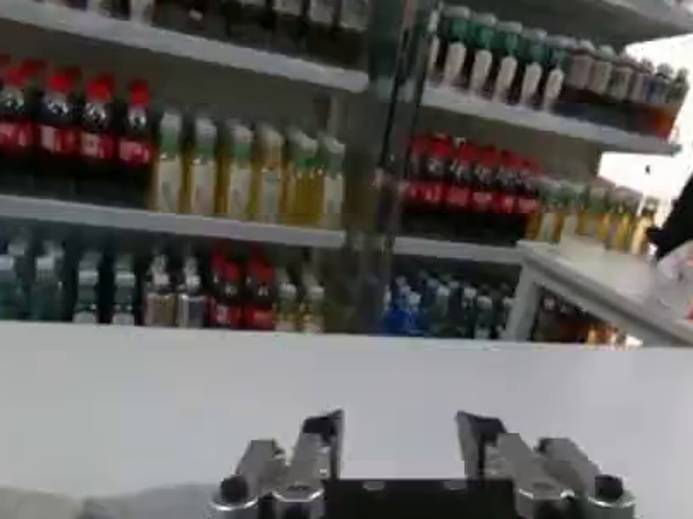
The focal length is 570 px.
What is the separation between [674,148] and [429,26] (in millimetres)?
916

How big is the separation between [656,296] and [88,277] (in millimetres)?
1136

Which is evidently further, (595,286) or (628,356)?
(595,286)

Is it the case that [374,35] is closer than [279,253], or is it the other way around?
[374,35]

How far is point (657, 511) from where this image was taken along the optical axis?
0.38 meters

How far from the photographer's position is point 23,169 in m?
1.14

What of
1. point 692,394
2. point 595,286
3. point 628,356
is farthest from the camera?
point 595,286

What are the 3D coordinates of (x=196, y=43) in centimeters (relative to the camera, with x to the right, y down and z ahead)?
(-29.3, -42.3, 114.9)

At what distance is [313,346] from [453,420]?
0.509 ft

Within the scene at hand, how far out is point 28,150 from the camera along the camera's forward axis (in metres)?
1.12

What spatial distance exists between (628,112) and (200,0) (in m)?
1.16

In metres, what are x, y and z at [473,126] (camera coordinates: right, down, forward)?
(0.388, -0.403, 1.730)

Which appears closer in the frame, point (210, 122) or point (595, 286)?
point (595, 286)

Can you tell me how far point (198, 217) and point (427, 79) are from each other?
24.59 inches

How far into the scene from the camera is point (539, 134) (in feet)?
5.96

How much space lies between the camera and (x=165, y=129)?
119.3 cm

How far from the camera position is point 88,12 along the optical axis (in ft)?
3.58

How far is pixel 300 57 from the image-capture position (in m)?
1.26

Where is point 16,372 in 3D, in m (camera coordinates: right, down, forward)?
(-0.239, 0.082, 0.415)

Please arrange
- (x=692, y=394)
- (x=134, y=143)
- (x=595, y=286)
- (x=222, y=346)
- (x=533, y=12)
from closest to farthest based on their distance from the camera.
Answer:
(x=222, y=346), (x=692, y=394), (x=595, y=286), (x=134, y=143), (x=533, y=12)

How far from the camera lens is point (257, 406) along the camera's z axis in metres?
0.43

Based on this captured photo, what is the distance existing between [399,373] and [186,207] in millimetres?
844

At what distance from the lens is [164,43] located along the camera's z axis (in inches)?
44.84
